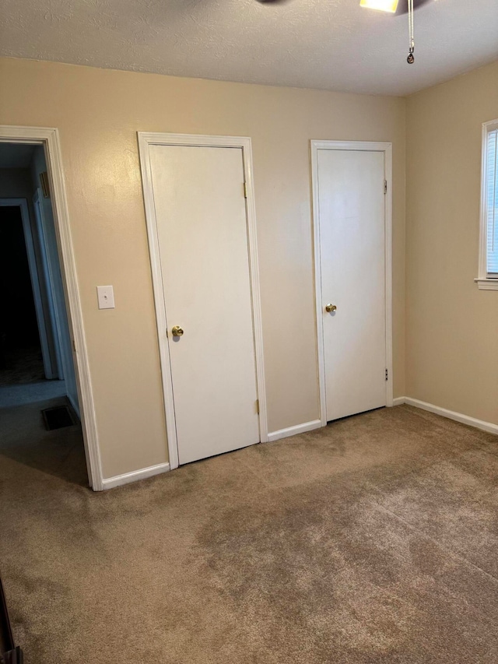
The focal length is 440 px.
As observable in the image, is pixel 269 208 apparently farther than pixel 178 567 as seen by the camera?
Yes

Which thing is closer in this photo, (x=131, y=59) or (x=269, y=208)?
(x=131, y=59)

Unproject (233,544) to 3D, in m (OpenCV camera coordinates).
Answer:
(-0.07, 1.02, 2.11)

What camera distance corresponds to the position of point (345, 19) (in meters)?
2.03

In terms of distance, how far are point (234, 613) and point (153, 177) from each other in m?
2.28

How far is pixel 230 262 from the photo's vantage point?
2926 mm

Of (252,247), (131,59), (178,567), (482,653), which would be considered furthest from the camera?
(252,247)

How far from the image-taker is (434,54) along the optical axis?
257 cm

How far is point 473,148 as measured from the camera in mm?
2963

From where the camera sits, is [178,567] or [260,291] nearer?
[178,567]

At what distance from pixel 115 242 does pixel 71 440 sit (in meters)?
1.81

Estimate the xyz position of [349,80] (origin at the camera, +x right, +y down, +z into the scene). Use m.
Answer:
(0.66, -1.66, 2.90)

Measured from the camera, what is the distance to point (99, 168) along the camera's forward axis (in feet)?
8.16

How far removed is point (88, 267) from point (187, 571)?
5.50 ft

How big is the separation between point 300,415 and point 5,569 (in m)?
2.06

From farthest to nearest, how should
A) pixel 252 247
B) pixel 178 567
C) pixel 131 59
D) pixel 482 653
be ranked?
pixel 252 247
pixel 131 59
pixel 178 567
pixel 482 653

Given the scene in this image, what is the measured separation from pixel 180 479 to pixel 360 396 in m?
1.63

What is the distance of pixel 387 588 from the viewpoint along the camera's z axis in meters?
1.78

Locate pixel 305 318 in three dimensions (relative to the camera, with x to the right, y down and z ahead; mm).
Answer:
(418, -98, 3256)

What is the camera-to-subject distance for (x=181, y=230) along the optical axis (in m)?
2.75

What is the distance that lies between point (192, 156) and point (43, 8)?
1.08m

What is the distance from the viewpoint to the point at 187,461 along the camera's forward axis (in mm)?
2961

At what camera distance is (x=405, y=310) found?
3.69 meters
